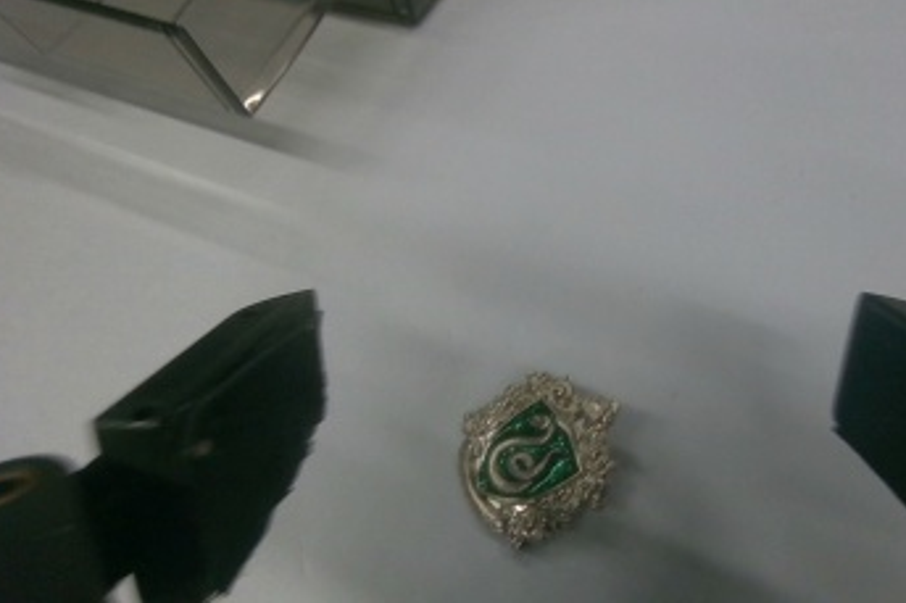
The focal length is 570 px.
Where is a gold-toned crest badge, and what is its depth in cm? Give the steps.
Location: (535, 454)
Edges: (469, 496), (617, 410)
Size in the image = √((617 − 469)² + (496 − 410)²) = 171 px
Actual size ≈ 3.8 cm
Distance = focal length × actual size / size in the image = 570 × 3.8 / 171 = 12.7 cm
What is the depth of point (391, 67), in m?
0.206
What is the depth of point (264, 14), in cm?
22.7
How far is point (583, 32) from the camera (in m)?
0.208
